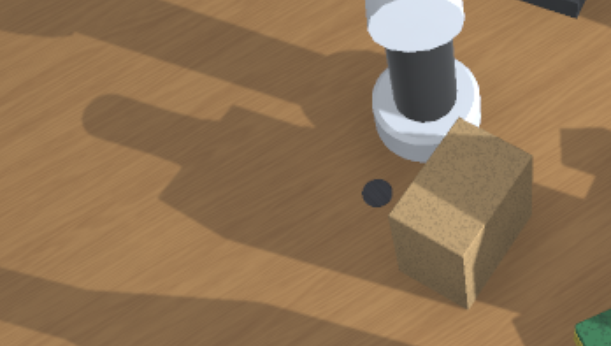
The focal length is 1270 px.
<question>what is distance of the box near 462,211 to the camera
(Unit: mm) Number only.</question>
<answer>846</answer>
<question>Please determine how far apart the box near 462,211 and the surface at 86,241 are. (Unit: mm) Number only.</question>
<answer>306</answer>
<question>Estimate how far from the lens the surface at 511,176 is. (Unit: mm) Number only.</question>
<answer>852</answer>
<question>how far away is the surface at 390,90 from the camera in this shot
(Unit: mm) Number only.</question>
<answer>969</answer>
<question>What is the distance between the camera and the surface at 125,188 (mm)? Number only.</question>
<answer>1003</answer>
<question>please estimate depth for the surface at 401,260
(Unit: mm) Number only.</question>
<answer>913</answer>
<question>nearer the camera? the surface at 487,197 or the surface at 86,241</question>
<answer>surface at 487,197</answer>
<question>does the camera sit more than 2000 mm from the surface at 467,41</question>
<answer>nope</answer>
